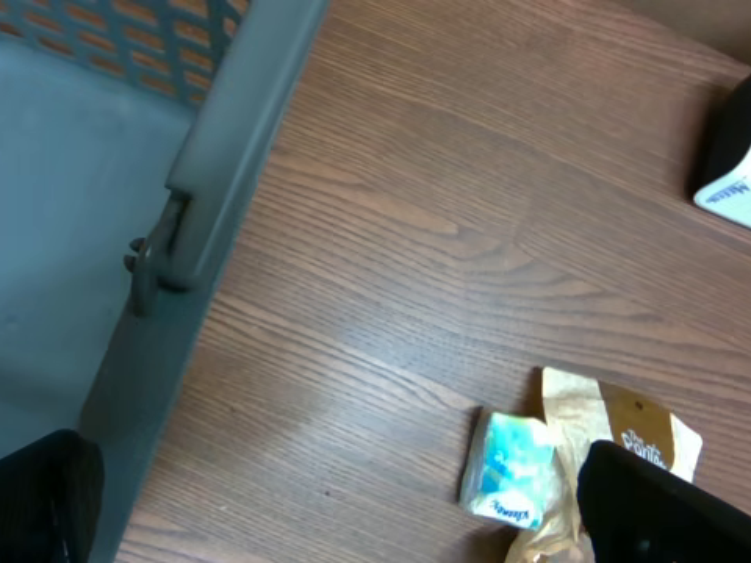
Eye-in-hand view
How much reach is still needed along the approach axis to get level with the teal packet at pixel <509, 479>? 184 mm
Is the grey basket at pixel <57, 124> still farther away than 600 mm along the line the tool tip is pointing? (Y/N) N
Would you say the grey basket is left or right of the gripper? left
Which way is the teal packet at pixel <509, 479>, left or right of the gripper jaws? right
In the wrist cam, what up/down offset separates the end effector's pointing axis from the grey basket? up by 17 mm
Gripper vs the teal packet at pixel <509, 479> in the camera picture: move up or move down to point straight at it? down
